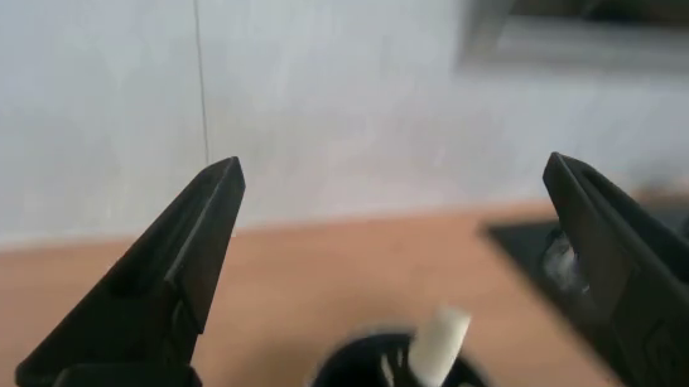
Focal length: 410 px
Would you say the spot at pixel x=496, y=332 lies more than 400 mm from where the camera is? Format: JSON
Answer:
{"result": true}
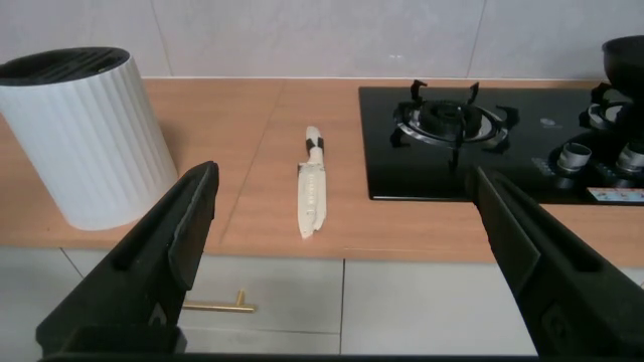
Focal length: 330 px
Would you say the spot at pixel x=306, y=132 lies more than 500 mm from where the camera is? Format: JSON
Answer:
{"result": true}
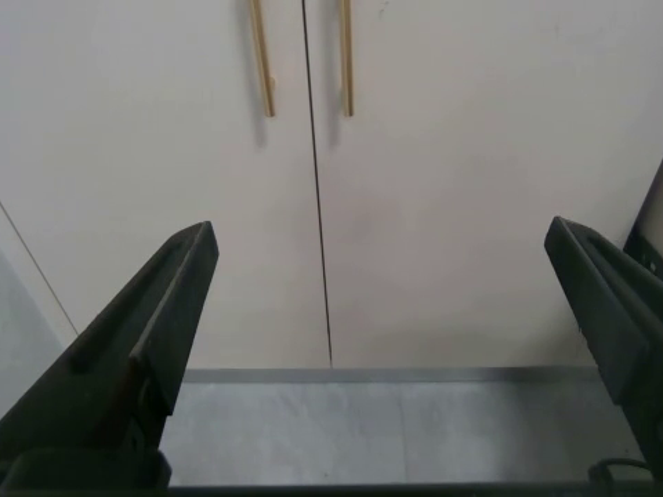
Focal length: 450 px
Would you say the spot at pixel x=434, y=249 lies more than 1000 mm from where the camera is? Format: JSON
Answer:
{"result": false}
